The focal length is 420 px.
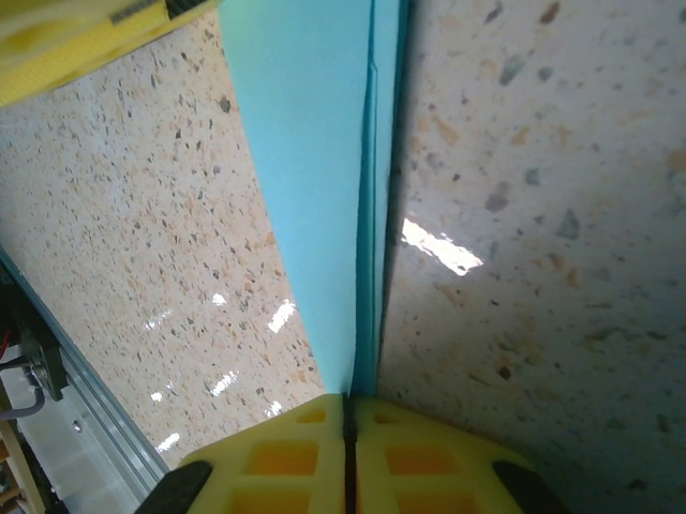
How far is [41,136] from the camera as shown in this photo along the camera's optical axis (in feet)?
0.59

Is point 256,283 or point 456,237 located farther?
point 256,283

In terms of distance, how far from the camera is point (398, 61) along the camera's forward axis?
61 mm

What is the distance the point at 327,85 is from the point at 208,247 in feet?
0.21

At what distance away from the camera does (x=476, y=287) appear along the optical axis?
6.5cm

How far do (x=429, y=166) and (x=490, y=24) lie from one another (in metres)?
0.02

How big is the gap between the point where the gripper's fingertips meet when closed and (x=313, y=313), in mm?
25

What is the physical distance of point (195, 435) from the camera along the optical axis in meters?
0.17

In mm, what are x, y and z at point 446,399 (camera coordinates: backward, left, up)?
(-76, -18, -25)

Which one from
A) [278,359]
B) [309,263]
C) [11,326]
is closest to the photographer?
[309,263]

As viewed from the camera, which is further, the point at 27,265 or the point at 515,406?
the point at 27,265

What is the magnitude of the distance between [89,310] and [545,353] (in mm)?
225

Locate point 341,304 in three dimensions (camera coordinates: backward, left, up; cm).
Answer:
(-8.4, 0.1, -0.9)

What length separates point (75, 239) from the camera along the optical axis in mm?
194

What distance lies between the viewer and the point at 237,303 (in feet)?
0.38

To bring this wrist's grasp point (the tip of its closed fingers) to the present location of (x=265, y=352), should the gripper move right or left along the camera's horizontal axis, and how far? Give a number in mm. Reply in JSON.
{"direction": "left", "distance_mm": 23}

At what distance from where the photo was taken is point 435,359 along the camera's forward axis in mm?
75

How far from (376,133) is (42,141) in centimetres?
18.2

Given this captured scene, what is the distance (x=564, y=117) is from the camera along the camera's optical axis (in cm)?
5.0

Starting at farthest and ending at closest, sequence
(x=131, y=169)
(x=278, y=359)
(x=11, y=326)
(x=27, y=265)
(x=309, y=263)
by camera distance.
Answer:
(x=11, y=326), (x=27, y=265), (x=131, y=169), (x=278, y=359), (x=309, y=263)

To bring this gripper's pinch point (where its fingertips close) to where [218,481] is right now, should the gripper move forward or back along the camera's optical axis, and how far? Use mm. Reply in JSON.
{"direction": "back", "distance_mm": 35}

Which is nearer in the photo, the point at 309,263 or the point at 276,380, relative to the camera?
the point at 309,263

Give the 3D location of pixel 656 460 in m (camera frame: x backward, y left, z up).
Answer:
(-0.055, -0.041, -0.027)

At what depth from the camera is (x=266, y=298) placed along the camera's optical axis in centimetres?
10.4

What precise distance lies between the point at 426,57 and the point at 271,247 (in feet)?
0.17

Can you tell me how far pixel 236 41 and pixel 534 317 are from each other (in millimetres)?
72

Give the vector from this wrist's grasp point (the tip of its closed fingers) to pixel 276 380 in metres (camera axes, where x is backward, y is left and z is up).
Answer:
(-0.021, 0.020, 0.002)
